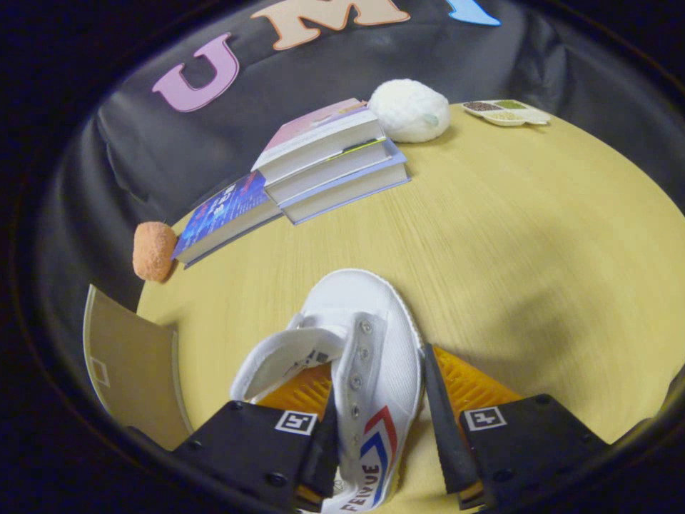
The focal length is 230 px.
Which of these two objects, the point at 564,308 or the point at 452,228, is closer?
the point at 564,308

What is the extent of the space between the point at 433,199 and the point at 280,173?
18.6cm

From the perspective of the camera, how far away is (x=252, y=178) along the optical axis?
41.2 centimetres

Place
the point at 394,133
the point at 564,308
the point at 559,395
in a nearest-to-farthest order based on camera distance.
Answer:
the point at 559,395, the point at 564,308, the point at 394,133

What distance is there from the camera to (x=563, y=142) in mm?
210

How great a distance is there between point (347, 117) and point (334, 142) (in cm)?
6.8

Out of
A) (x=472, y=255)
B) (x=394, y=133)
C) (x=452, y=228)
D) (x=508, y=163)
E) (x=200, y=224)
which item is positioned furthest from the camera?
(x=200, y=224)

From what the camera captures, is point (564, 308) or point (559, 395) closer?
point (559, 395)

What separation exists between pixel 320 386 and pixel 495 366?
0.115m

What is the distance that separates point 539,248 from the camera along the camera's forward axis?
15.1cm

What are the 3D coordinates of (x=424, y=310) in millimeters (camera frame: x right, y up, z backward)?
(61, -47, -165)

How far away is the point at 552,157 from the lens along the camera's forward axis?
0.202 m

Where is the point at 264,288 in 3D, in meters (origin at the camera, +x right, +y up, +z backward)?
(-0.090, -0.039, -0.256)

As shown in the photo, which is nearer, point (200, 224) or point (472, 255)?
point (472, 255)

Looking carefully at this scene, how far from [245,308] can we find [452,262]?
0.225 metres

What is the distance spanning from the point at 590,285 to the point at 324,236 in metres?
0.277

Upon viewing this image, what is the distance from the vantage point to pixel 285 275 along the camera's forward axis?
253 millimetres

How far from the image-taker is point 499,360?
0.117 meters

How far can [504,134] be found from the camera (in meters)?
0.270

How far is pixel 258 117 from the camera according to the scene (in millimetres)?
531

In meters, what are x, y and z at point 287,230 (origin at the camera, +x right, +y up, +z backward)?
(-0.074, 0.041, -0.309)

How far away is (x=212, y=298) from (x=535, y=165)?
48.2 cm

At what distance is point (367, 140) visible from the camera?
24.6 centimetres
